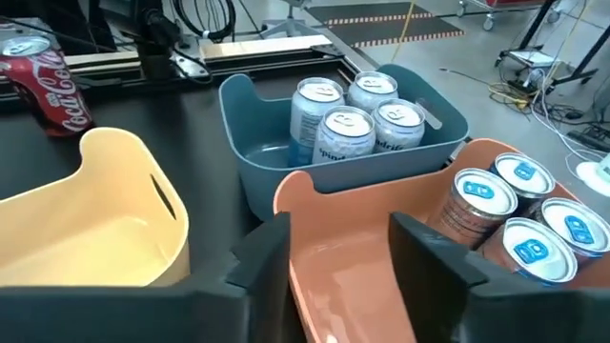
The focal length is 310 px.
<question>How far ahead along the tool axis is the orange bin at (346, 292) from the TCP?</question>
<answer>0.167 meters</answer>
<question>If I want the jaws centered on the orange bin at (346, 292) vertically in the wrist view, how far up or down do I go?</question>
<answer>0.178 meters down</answer>
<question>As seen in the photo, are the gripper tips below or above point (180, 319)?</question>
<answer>Above</answer>
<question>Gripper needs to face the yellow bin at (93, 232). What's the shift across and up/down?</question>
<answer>0.251 meters to the left / 0.127 meters down</answer>
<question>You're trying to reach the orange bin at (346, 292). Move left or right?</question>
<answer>Right</answer>
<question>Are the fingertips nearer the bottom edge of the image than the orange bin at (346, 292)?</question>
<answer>No</answer>
